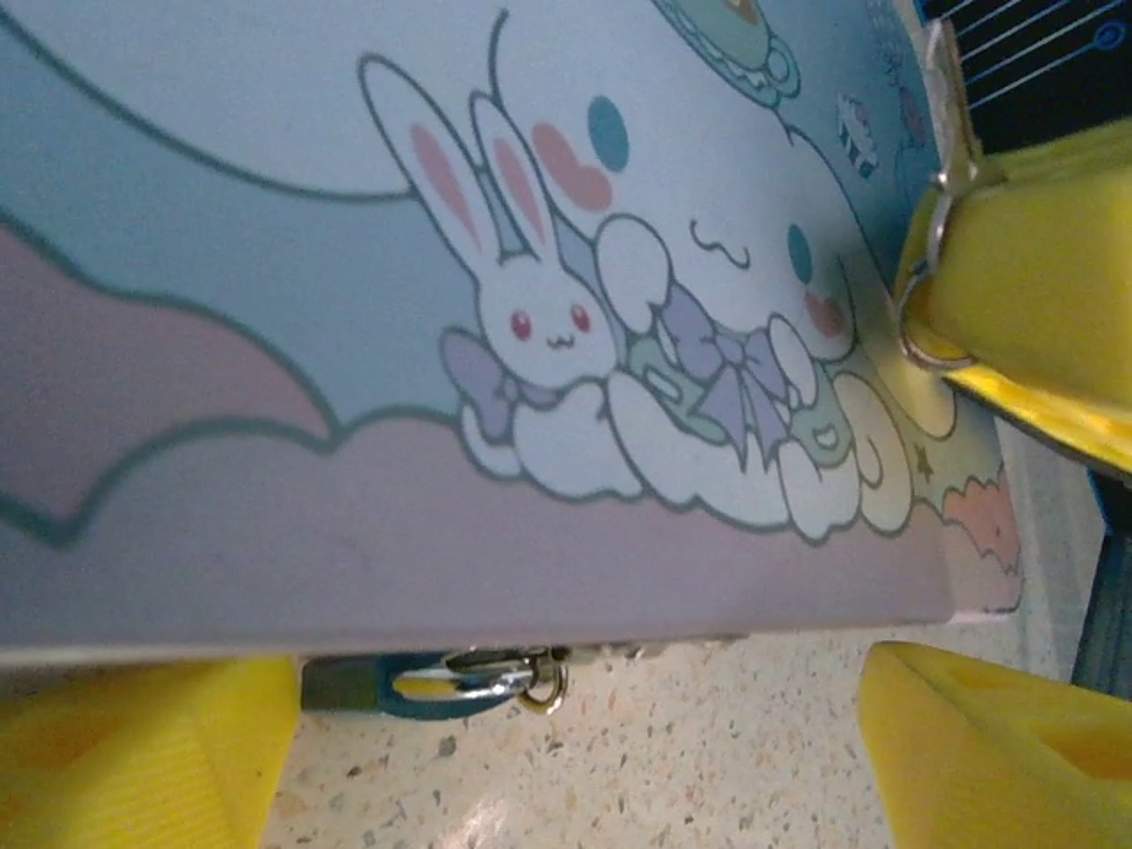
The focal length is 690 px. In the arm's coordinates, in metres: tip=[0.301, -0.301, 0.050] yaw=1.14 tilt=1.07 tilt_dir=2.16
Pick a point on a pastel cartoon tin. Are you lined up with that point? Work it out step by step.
Pastel cartoon tin: pixel (533, 266)
Going straight down, the gripper lands at: (575, 676)
Gap right in the image ~ -0.038 m
Gap up in the image ~ 0.030 m
Image right, in the arm's axes = (cos(yaw), sin(yaw)) = (cos(1.14), sin(1.14)) = (0.418, 0.909)
Image up, in the arm's axes = (-sin(yaw), cos(yaw)) = (-0.909, 0.418)
Move = gap right * image right + gap up * image up = -0.038 * (0.418, 0.909) + 0.030 * (-0.909, 0.418) = (-0.043, -0.022) m
Target = tip + move = (0.301, -0.301) + (-0.043, -0.022) = (0.258, -0.323) m
Distance to move = sqrt((-0.043)**2 + (-0.022)**2) = 0.048 m
Lined up (within 0.02 m)? 0.048 >= 0.02, so no
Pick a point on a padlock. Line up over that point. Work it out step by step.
Padlock: pixel (398, 683)
Going straight down, the gripper lands at: (575, 676)
Gap right in the image ~ -0.019 m
Gap up in the image ~ -0.001 m
Image right, in the arm's axes = (cos(yaw), sin(yaw)) = (cos(1.14), sin(1.14)) = (0.418, 0.909)
Image up, in the arm's axes = (-sin(yaw), cos(yaw)) = (-0.909, 0.418)
Move = gap right * image right + gap up * image up = -0.019 * (0.418, 0.909) + (-0.001) * (-0.909, 0.418) = (-0.007, -0.018) m
Target = tip + move = (0.301, -0.301) + (-0.007, -0.018) = (0.294, -0.319) m
Distance to move = sqrt((-0.007)**2 + (-0.018)**2) = 0.019 m
Already lined up (within 0.02 m)? 0.019 < 0.02, so yes
